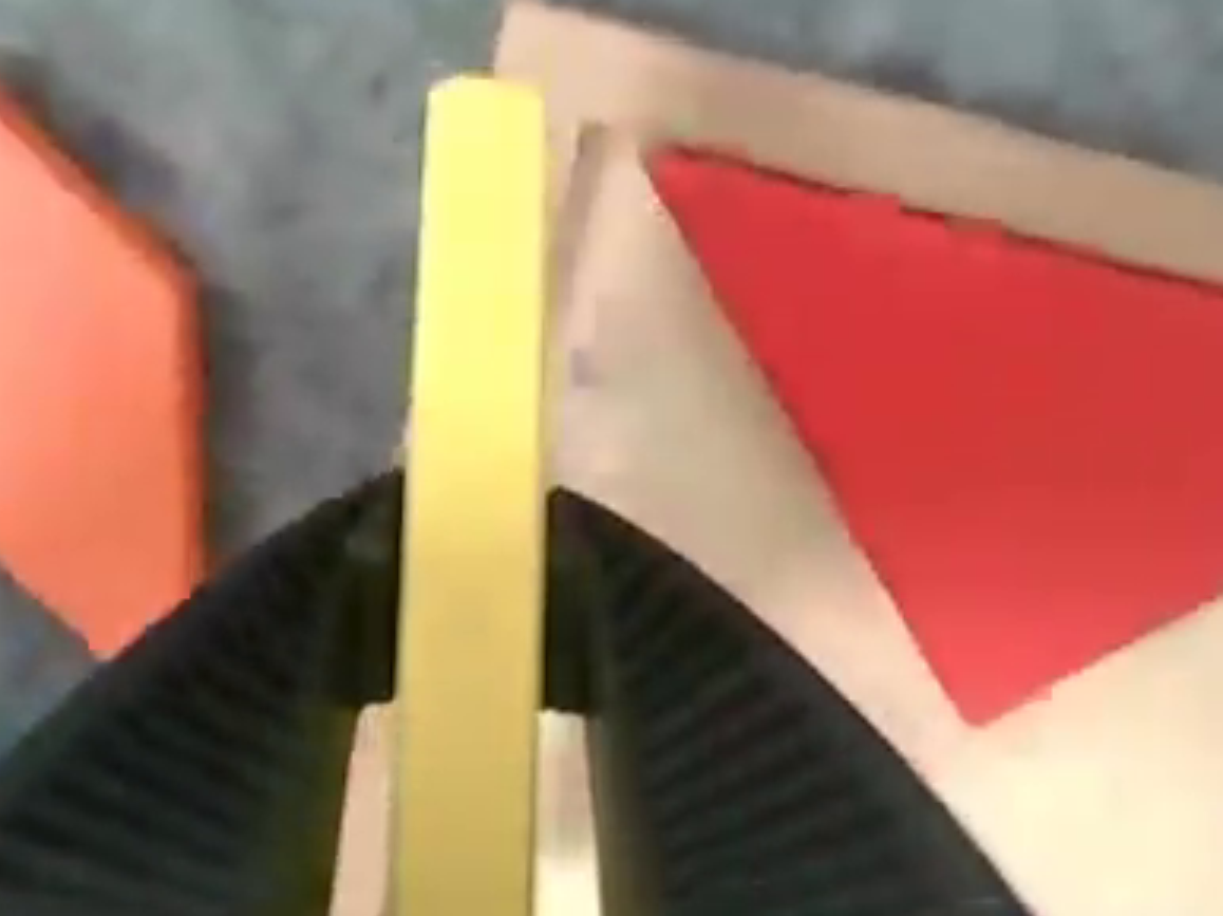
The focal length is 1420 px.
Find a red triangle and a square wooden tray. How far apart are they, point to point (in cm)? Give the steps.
Red triangle: pixel (1021, 426), depth: about 14.2 cm
Square wooden tray: pixel (625, 83), depth: about 14.0 cm
Gap across the image: about 5.2 cm
Depth gap = 14.2 - 14.0 = 0.2 cm
Distance = sqrt(gap across the image^2 + depth gap^2) = sqrt(5.2^2 + 0.2^2) = 5.2 cm
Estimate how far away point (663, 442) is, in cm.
14.9
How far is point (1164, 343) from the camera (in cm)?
14.0
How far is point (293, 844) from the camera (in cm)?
8.7
